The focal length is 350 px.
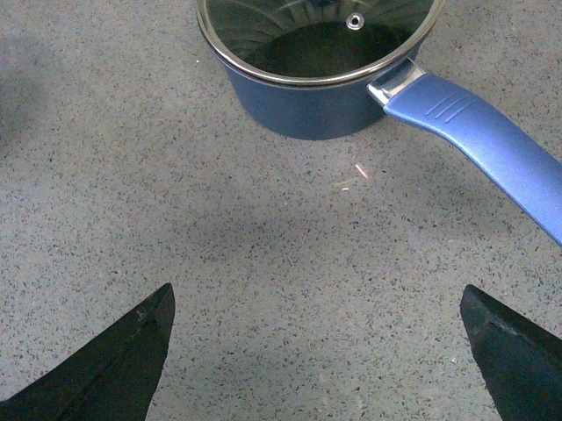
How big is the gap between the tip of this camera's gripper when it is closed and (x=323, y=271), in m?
0.175

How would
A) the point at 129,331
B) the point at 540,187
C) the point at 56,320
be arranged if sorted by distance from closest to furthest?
1. the point at 129,331
2. the point at 540,187
3. the point at 56,320

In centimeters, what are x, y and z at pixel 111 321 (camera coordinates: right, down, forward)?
(-13.9, 8.8, 28.5)

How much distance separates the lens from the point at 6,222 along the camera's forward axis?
1.061 ft

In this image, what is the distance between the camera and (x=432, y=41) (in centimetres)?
30.8

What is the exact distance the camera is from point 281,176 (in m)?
0.297

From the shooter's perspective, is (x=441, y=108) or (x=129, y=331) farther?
(x=441, y=108)

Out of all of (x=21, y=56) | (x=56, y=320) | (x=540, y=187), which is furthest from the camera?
(x=21, y=56)

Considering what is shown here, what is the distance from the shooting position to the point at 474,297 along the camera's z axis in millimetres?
94

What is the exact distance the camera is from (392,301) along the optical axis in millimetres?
260

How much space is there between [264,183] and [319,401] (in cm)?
17.3

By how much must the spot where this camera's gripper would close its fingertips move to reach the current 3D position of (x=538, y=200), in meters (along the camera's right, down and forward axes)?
(0.121, -0.030, 0.073)

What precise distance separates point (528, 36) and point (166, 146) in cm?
33.2

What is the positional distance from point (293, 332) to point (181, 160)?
0.178m

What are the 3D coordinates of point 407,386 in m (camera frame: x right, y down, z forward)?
(0.088, 0.121, 0.244)

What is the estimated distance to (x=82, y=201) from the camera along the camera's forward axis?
318mm

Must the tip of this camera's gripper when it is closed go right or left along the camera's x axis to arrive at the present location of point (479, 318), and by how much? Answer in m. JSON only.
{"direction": "right", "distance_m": 0.044}

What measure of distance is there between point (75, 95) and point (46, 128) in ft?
0.144

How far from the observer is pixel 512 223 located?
0.263 meters

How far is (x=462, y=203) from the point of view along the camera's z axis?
0.271 metres

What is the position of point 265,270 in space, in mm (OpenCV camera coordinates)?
(-13, 44, 278)

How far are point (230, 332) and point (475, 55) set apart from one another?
0.311 m

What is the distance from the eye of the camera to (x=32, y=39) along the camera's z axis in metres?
0.379

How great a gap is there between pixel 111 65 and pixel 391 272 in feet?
1.100

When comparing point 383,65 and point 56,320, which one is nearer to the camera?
point 383,65

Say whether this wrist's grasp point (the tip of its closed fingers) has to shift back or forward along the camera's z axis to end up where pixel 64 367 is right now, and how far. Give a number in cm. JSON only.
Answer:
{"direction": "back", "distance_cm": 3.3}

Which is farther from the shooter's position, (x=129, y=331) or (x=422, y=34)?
(x=422, y=34)
